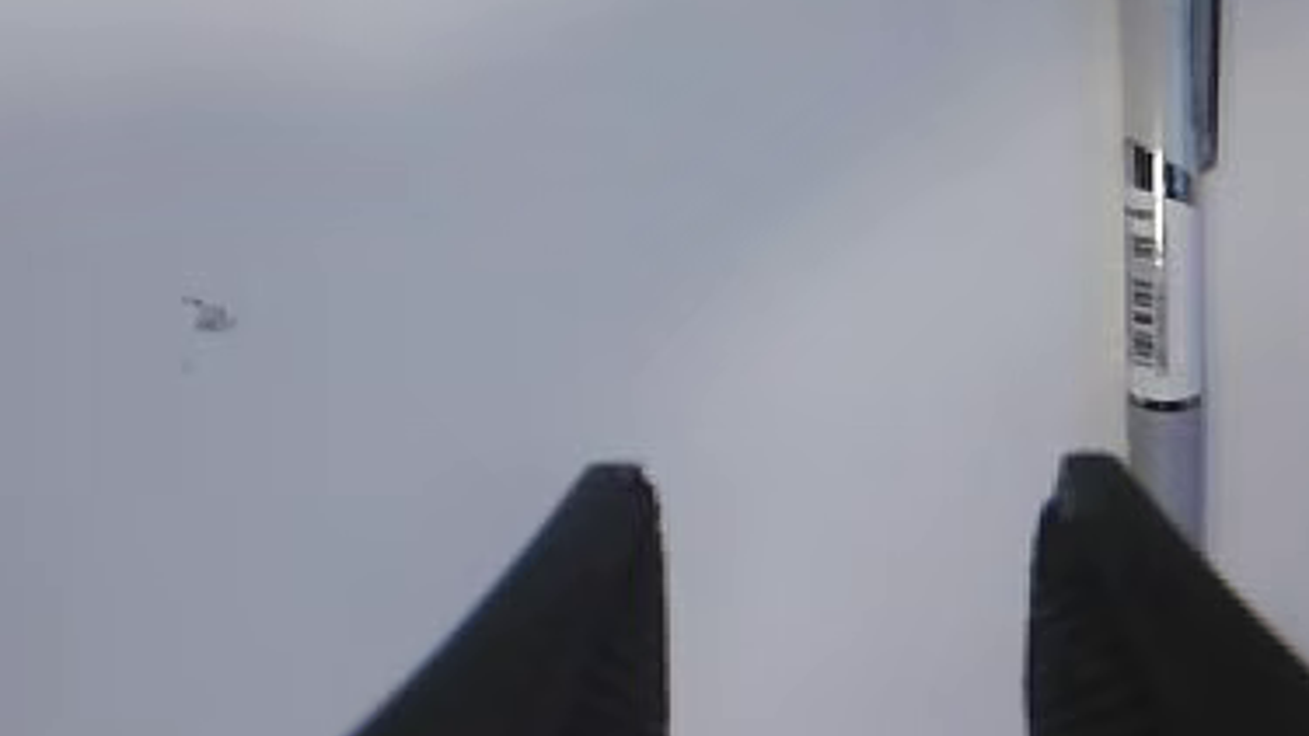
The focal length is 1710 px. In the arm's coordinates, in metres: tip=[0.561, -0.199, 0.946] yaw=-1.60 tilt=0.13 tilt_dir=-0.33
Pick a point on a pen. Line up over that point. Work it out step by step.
Pen: at (1167, 197)
Spot straight below the gripper: (785, 27)
Gap right in the image ≈ 0.059 m
Gap up in the image ≈ -0.024 m
Image right, in the arm's axes = (cos(yaw), sin(yaw)) = (cos(-1.60), sin(-1.60)) = (-0.029, -1.000)
Image up, in the arm's axes = (-sin(yaw), cos(yaw)) = (1.000, -0.029)
Move = gap right × image right + gap up × image up = 0.059 × (-0.029, -1.000) + (-0.024) × (1.000, -0.029) = (-0.026, -0.058) m
New position = tip + move = (0.561, -0.199) + (-0.026, -0.058) = (0.535, -0.257) m
Distance to move = √((-0.026)² + (-0.058)²) = 0.064 m
Lined up to begin with (within 0.02 m)? 0.064 ≥ 0.02, so no
